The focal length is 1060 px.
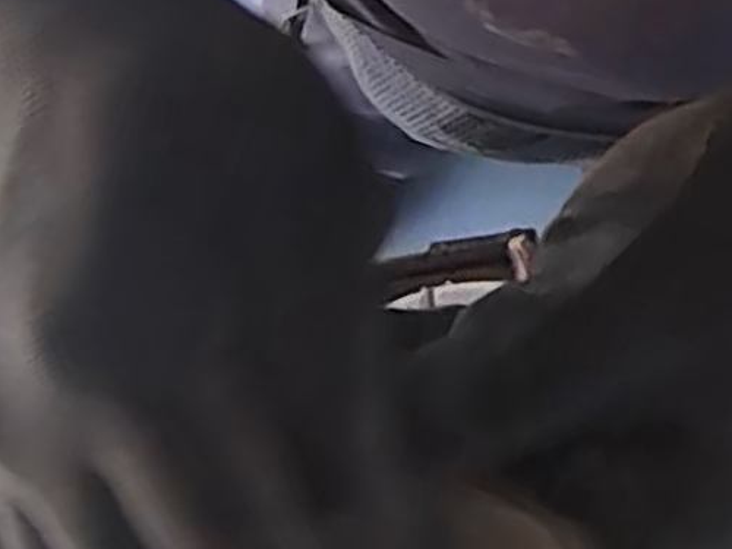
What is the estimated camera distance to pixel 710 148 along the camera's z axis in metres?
0.17

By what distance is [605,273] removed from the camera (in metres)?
0.17

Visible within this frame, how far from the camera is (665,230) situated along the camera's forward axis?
6.65 inches

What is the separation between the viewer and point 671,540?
0.18 m

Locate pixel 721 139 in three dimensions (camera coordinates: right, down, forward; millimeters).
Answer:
(61, -23, 174)

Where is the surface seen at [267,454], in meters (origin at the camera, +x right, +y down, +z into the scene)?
(-0.014, 0.027, 0.169)

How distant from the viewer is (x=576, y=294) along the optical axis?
17.0 centimetres

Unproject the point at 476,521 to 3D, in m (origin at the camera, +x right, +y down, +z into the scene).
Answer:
(0.020, 0.043, 0.189)

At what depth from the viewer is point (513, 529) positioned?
7.37 inches

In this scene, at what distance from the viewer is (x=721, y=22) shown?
1.006 feet

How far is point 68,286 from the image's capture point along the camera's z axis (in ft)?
0.55

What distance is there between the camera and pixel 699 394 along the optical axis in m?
0.17

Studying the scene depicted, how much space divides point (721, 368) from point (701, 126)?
42 mm
